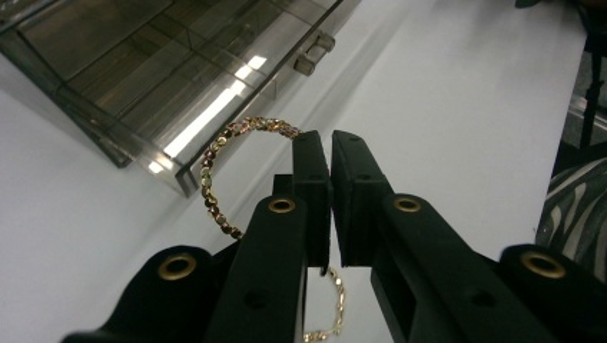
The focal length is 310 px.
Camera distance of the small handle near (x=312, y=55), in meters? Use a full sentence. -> The estimated depth of the small handle near (x=312, y=55) from the camera is 0.193 meters.
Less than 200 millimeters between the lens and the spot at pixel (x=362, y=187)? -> yes
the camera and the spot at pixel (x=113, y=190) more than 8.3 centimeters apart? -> yes
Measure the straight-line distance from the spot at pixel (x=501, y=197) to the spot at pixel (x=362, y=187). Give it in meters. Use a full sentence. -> The direct distance between the spot at pixel (x=501, y=197) and the spot at pixel (x=362, y=187) works out to 0.180 meters.
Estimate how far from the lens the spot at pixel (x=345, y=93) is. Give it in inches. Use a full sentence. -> The z-distance from the camera to the spot at pixel (x=345, y=93) is 9.6 inches.
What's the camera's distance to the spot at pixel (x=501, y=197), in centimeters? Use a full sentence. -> The camera sees the spot at pixel (x=501, y=197) at a depth of 21.5 centimeters.
